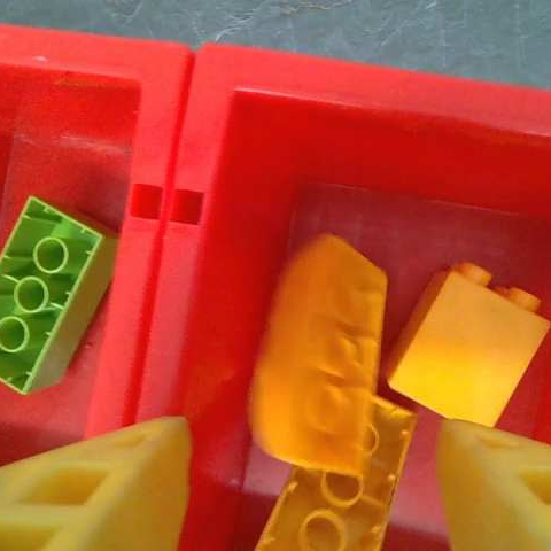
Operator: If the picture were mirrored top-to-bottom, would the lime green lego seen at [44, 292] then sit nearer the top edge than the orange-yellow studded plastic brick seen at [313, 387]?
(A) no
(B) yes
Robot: (A) no
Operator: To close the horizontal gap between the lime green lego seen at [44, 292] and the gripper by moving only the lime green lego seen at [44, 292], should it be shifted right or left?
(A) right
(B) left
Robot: (A) right
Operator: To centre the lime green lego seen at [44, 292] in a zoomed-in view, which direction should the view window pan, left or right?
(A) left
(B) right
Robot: (A) left
